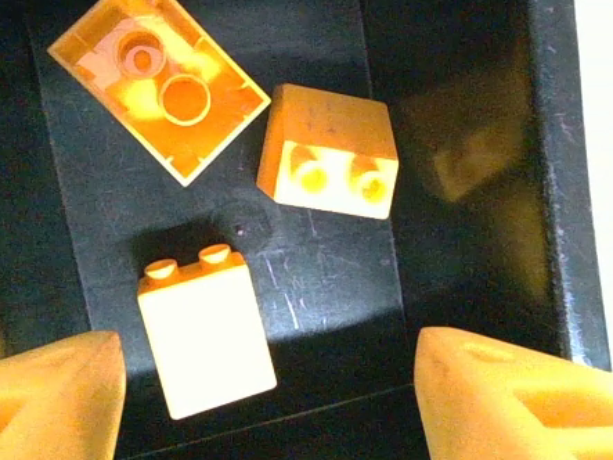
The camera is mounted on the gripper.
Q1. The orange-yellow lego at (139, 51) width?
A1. 0.031 m

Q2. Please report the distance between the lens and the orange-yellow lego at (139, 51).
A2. 0.136 m

